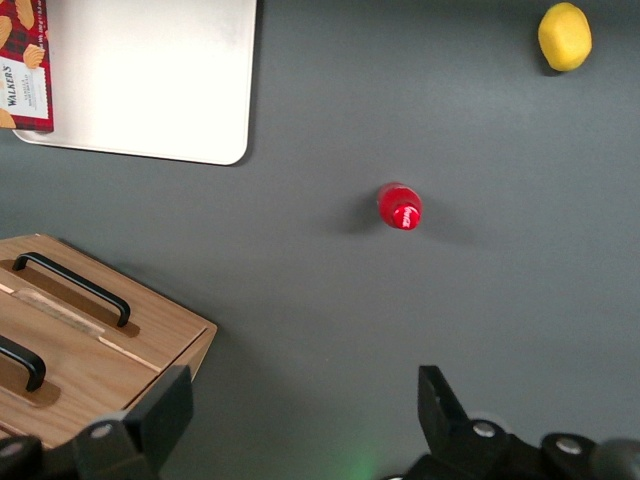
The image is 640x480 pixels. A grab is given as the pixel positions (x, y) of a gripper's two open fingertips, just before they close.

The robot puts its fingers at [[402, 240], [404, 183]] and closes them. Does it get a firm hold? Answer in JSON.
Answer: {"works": true}

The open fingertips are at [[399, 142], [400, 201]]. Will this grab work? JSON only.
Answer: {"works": false, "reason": "finger_hits_object"}

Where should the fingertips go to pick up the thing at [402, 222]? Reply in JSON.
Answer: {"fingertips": [[380, 229], [421, 196]]}

